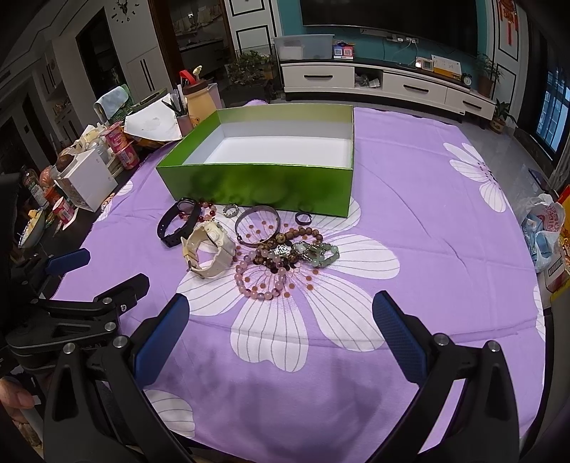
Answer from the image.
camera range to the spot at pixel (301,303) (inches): 8.2
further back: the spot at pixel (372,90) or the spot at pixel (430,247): spot at pixel (372,90)
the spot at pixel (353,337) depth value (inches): 7.0
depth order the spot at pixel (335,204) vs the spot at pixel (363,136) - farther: spot at pixel (363,136)
